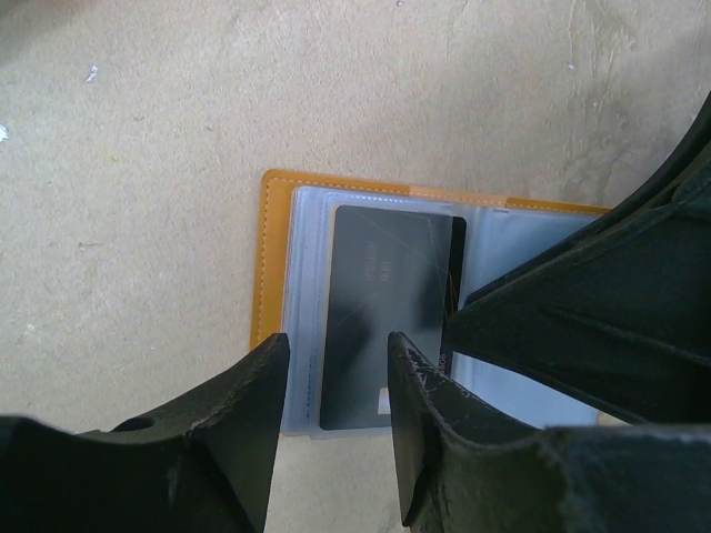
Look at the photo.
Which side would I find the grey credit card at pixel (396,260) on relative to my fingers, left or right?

right

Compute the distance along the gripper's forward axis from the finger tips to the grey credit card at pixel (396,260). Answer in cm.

4.2 cm

